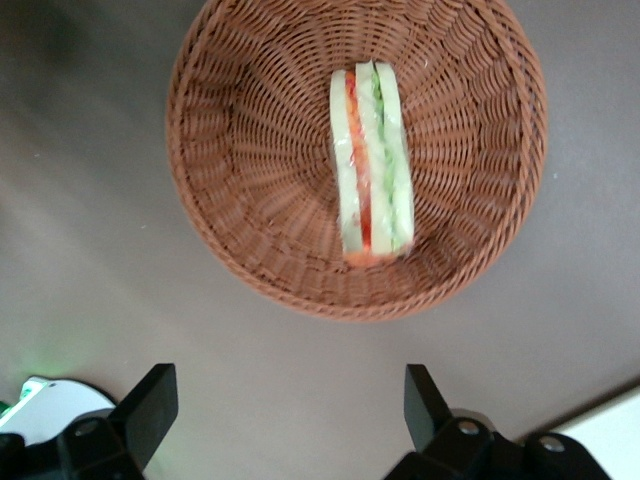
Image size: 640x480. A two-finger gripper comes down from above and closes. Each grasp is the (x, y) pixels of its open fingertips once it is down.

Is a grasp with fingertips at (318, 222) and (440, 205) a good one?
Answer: Yes

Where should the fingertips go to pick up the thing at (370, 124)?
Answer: [[318, 210], [437, 213]]

